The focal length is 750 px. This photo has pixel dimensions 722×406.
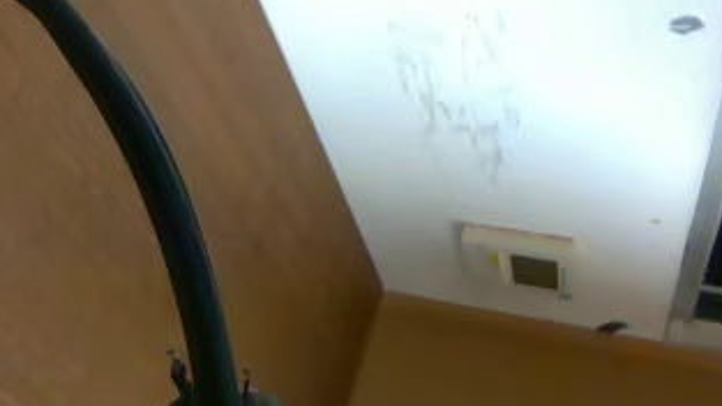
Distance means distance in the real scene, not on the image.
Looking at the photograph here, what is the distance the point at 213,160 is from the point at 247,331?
0.194 metres

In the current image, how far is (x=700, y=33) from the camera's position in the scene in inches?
22.59

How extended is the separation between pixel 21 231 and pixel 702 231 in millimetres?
673

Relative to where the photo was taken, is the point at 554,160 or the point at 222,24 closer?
the point at 222,24

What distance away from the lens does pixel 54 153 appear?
43.7cm

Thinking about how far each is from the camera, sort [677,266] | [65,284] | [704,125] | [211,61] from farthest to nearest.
[677,266] → [704,125] → [211,61] → [65,284]

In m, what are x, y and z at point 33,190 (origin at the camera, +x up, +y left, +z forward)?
(0.007, 0.195, 0.424)

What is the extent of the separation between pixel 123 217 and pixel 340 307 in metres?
0.490

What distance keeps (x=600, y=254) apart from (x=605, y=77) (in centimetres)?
30.1

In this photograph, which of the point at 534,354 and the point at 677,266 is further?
the point at 534,354

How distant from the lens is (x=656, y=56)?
60.4cm

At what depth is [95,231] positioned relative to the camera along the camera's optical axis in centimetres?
48.5

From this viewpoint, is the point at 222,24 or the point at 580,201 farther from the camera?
the point at 580,201

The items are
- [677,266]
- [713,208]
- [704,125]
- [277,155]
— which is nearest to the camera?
[704,125]

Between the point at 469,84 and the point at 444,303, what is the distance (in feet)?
1.674

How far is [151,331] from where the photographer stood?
1.858ft

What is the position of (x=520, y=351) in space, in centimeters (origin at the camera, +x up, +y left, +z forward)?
(-20.1, -21.1, 107.7)

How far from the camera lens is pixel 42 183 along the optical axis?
16.92 inches

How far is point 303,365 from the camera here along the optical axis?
880mm

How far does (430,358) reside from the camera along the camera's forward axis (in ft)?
3.570

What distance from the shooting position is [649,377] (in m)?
1.037

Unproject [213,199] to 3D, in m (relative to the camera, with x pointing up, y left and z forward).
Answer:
(0.003, 0.126, 0.627)

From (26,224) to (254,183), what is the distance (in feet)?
0.968
